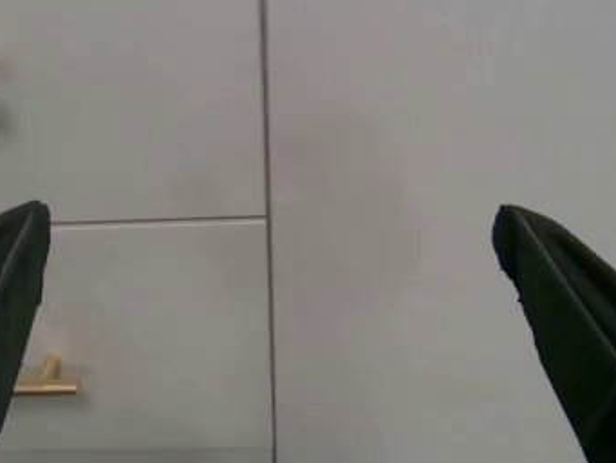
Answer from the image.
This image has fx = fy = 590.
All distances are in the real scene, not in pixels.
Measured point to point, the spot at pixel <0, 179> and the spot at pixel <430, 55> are 23.4 cm apart.
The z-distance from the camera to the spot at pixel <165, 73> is 28.2 cm.
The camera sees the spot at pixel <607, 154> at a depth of 34.6 cm.
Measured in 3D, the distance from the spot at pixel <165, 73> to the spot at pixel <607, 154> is 24.4 cm.
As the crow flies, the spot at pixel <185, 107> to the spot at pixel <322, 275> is 14.3 cm.
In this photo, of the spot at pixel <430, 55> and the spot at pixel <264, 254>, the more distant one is the spot at pixel <264, 254>.
